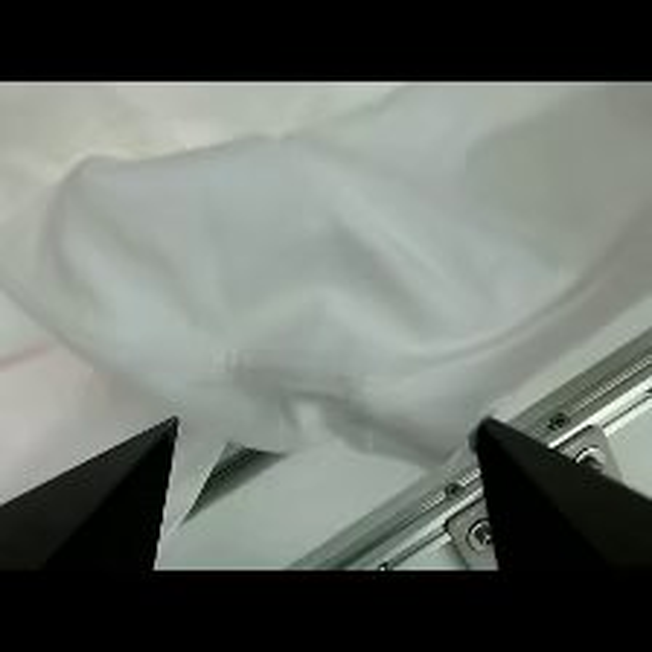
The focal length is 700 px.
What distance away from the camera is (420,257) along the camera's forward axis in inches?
12.51

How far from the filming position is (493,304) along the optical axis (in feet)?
1.11

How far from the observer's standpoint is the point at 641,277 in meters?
0.36

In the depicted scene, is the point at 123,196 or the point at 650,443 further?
the point at 650,443

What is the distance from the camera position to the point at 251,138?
0.28 meters

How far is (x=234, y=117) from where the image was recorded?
0.28m

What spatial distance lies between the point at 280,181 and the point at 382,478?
0.544ft

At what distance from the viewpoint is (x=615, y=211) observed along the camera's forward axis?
0.34 m

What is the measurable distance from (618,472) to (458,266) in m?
0.16

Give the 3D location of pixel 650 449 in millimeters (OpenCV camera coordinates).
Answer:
(196, 64, 396)

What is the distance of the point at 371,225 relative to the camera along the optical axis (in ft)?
1.00

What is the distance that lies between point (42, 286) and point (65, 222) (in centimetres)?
2.8

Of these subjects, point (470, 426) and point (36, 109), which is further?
point (470, 426)

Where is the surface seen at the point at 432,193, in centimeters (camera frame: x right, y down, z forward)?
(5.7, -6.4, 31.2)

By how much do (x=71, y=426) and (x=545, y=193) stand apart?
0.788ft

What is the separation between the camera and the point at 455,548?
1.296 feet

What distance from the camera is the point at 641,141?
32.8 cm

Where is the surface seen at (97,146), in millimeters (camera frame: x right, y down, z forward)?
(-80, -74, 270)

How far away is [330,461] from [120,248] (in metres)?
0.15

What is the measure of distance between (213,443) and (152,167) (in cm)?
13.0

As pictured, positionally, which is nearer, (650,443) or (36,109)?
(36,109)
